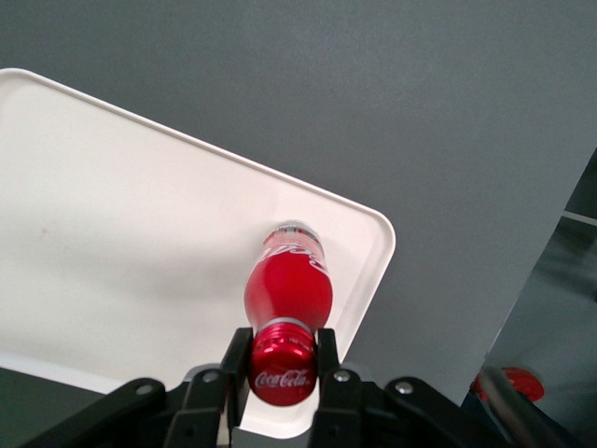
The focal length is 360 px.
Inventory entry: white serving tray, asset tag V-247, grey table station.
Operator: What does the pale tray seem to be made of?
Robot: It seems to be made of plastic.
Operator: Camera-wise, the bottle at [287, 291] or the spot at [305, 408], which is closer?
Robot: bottle at [287, 291]
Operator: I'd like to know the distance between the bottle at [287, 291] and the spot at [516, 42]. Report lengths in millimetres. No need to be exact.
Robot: 327
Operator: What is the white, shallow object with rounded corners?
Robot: A tray
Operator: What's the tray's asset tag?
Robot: The tray's asset tag is V-247.
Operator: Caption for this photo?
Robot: A black gripper is positioned at a red Coca-Cola bottle on a white tray.
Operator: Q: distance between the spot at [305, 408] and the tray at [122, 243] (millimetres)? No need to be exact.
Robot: 252
